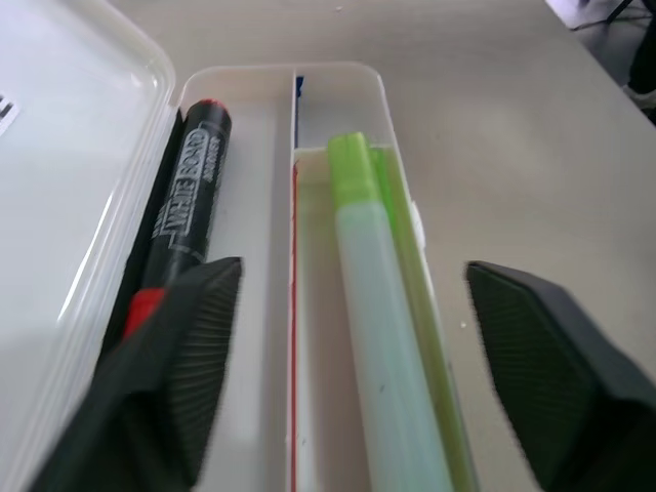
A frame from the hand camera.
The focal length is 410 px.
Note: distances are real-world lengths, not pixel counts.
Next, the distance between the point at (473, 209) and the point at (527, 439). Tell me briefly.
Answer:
Roughly 9.4 cm in a straight line.
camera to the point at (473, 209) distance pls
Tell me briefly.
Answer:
The point at (473, 209) sits about 15.3 cm away.
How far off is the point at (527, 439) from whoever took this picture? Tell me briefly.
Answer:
Around 7.4 cm.
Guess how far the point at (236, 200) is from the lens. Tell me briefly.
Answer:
I'd say 15.6 cm.
